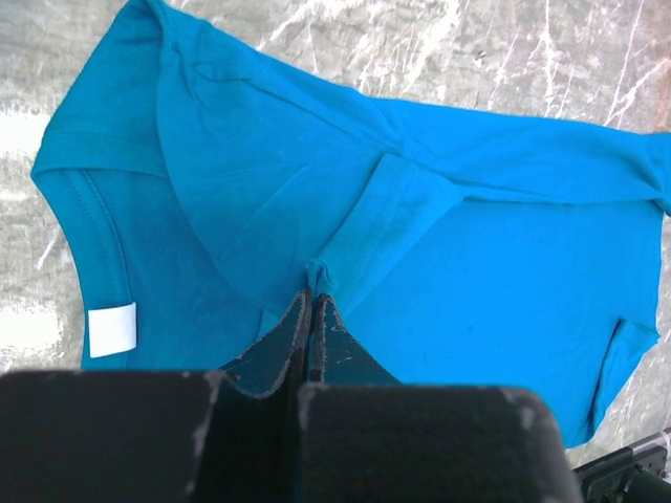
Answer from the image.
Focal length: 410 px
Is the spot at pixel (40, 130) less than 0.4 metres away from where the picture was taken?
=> yes
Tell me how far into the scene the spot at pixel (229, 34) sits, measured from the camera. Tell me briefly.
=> Close to 0.226 metres.
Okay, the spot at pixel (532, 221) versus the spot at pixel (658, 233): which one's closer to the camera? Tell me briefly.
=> The spot at pixel (532, 221), by the look of it.
